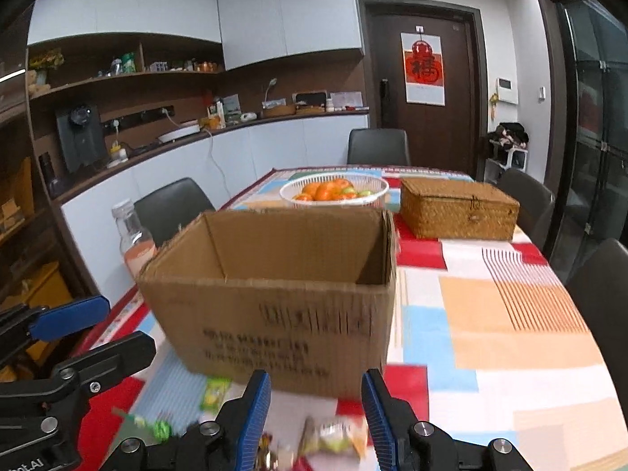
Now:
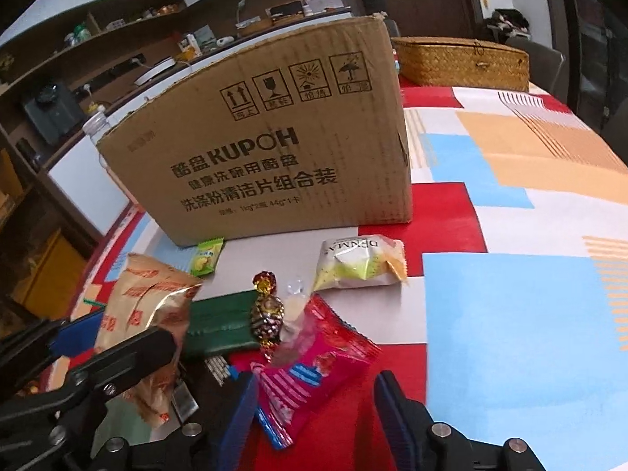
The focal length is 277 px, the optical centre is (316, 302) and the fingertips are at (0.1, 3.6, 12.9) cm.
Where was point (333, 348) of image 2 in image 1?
out of view
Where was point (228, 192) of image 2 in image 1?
[244, 359]
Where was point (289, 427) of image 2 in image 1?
out of view
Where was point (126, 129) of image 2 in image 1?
[170, 288]
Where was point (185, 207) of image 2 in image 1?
[205, 355]
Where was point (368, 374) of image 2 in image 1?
out of view
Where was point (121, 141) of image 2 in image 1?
[162, 292]
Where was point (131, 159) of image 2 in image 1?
[167, 307]
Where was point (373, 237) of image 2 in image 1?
[347, 420]
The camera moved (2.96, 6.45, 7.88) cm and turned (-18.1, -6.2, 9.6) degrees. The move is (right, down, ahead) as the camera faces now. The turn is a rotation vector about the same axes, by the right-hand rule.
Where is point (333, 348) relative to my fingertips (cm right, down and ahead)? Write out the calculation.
In image 1: out of view, so can't triangulate
Depth by eye ≈ 13.7 cm
Right of the camera = (x - centre x) · depth / focal length = (333 - 316) · 13.7 / 277 = 0.8 cm
Down from the camera = (y - centre y) · depth / focal length = (348 - 302) · 13.7 / 277 = 2.3 cm
Offset = (right, down, depth) - fingertips = (0.8, 2.3, 13.7) - (0.1, 3.6, 12.9) = (0.7, -1.3, 0.8) cm
Between the fingers? maybe
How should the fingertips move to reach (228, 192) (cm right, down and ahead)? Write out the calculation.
In image 1: (244, 359)
Lens distortion: too large to triangulate
Depth by eye ≈ 19.2 cm
Right of the camera ≈ -6.7 cm
Down from the camera ≈ -8.4 cm
Offset = (right, down, depth) - fingertips = (-6.7, -8.4, 19.2) - (0.1, 3.6, 12.9) = (-6.8, -12.0, 6.3) cm
Between the fingers? no
